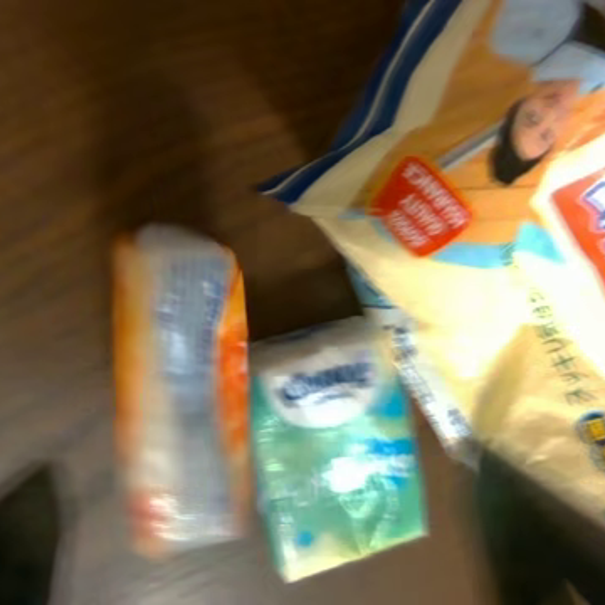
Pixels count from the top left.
Prompt: If this photo were flipped left-to-right, would the packet located at [516, 194] be to the left or right of the wipes pack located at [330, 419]?
Response: Left

Prompt: So that the arms' paths don't cross, which object should the right-hand arm in the image handle, the wipes pack or the packet located at [516, 194]?
Response: The packet

